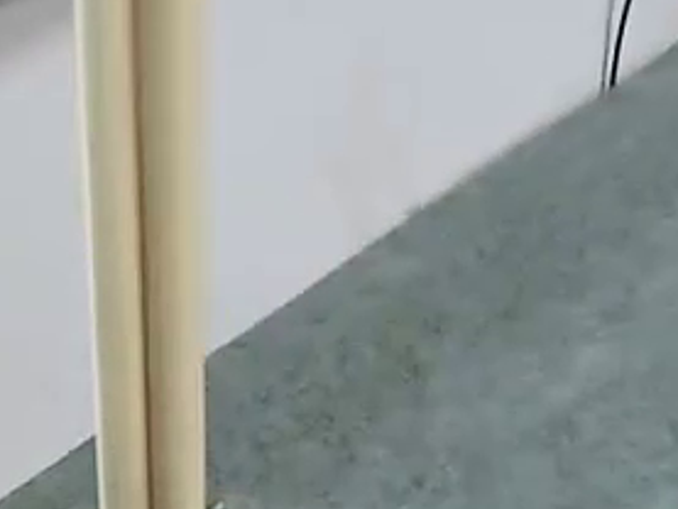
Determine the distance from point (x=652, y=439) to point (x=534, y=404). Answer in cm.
5.3
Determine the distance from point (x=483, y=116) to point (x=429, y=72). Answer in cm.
6.2
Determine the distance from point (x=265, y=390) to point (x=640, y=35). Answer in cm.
34.1
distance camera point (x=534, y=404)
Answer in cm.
53.2
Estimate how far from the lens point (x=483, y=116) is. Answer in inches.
26.2
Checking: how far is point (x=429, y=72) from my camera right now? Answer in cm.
61.6
